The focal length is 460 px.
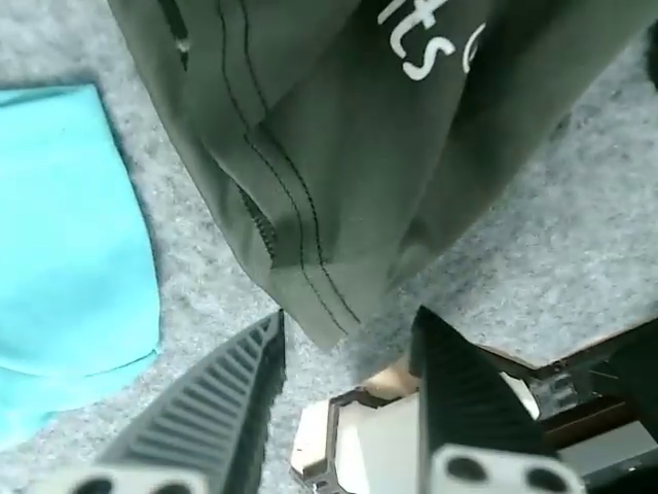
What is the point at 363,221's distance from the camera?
141 millimetres

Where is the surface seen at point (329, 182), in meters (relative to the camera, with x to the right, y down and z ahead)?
(0.001, -0.021, 0.143)

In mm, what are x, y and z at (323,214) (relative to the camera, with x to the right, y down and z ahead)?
(-1, -11, 146)

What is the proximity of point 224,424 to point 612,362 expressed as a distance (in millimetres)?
224

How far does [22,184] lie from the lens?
0.141m

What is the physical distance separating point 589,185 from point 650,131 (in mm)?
27

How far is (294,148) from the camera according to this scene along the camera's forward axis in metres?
0.144

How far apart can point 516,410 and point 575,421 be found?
0.221 meters

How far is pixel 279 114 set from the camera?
141mm

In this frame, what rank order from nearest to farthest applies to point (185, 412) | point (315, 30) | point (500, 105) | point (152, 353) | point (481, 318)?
1. point (185, 412)
2. point (315, 30)
3. point (500, 105)
4. point (152, 353)
5. point (481, 318)

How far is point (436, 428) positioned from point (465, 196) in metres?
0.093

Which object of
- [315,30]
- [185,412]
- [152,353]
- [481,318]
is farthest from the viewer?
[481,318]

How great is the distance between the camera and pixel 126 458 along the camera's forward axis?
0.078 metres

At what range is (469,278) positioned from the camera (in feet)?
0.646

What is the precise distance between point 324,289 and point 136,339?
73 millimetres

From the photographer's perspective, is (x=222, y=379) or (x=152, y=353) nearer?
(x=222, y=379)

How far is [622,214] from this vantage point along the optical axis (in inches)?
7.44

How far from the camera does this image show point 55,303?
0.520ft

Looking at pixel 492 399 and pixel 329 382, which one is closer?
pixel 492 399

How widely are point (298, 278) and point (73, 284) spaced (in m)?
0.077

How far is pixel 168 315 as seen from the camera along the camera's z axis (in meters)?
0.184

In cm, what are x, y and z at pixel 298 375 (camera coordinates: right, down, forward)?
(-1.3, 5.7, 21.0)

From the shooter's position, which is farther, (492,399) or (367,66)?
(367,66)
